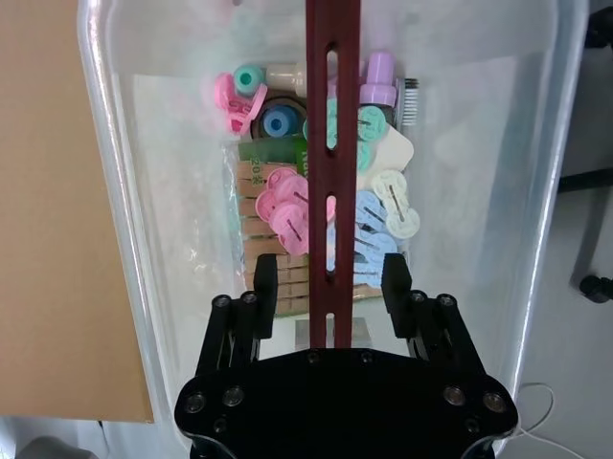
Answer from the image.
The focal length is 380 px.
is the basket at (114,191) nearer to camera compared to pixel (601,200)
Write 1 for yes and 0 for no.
1
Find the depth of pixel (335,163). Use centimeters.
It's 14.7 cm away.
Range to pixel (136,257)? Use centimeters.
Maybe 17.9 cm.
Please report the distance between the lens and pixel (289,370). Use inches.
Estimated at 4.6 in.
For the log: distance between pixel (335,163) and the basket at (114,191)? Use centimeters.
Around 10.3 cm.
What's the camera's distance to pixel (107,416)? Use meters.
0.451 m, roughly.
